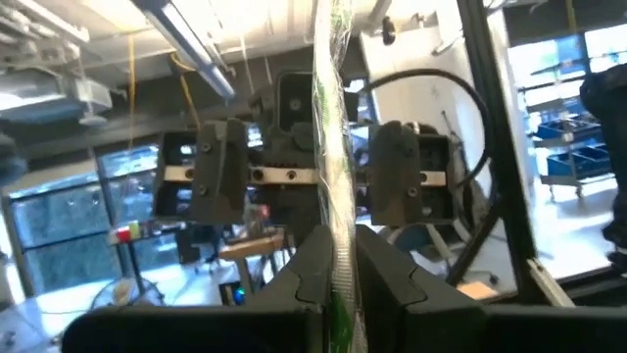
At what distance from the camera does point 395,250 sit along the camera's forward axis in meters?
0.084

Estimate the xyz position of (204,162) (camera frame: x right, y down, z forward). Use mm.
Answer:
(-62, -10, 177)

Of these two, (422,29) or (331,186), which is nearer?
(331,186)

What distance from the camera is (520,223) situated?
562mm

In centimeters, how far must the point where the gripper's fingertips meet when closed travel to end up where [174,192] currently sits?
12.9

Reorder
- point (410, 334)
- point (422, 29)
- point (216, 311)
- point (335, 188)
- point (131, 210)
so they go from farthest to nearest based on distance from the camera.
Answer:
point (422, 29)
point (131, 210)
point (335, 188)
point (410, 334)
point (216, 311)

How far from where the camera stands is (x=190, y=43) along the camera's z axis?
2.488m

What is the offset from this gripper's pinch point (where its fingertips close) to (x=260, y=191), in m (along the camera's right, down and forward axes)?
(-0.045, -0.012, 0.090)

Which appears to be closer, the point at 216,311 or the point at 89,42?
the point at 216,311

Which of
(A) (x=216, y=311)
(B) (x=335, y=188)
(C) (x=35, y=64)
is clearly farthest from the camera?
(C) (x=35, y=64)

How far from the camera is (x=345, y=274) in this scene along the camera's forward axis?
0.299 ft

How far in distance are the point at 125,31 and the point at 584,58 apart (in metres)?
5.506

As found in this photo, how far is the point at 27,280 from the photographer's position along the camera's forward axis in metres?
3.799

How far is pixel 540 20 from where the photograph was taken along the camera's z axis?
413.4 cm

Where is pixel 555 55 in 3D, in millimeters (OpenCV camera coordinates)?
(3103, -1603, 4052)

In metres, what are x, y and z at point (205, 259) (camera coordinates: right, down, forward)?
(-1.314, 0.949, 3.773)

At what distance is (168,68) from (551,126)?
15.478 ft

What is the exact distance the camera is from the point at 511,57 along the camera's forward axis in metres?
4.083

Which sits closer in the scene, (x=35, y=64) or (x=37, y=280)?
(x=35, y=64)

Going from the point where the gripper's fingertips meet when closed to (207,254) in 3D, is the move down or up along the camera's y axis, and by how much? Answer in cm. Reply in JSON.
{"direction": "down", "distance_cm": 87.5}

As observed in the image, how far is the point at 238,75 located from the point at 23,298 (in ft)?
12.193

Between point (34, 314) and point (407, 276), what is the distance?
4805 millimetres

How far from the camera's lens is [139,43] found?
11.700ft

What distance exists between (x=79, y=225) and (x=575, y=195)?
595.5 centimetres

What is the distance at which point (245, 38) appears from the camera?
3721 mm

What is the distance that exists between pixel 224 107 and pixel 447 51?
3.080 meters

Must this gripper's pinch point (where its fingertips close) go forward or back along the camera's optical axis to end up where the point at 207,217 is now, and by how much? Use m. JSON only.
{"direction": "forward", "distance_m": 0.059}
